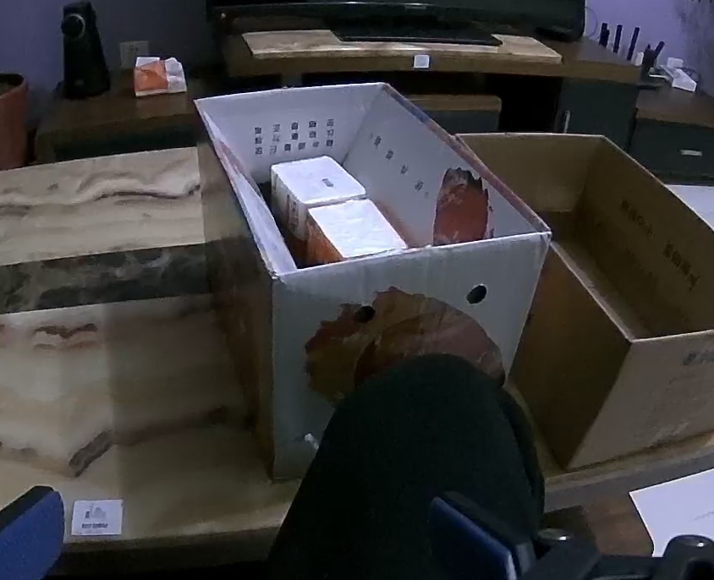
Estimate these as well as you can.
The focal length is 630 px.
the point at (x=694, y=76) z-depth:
2242 mm.
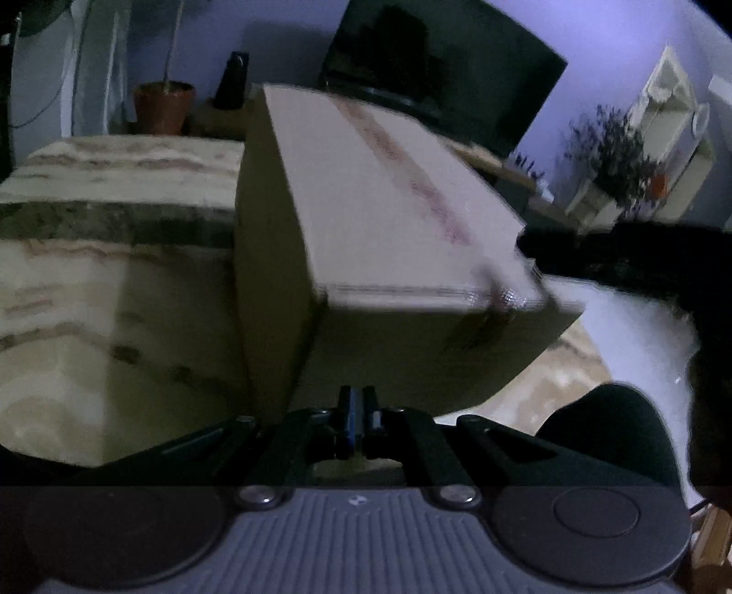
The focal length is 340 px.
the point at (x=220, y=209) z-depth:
504 mm.
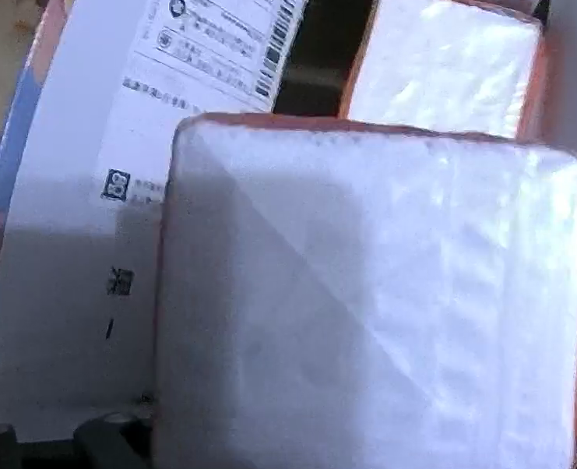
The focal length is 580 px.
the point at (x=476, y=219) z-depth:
86 mm.
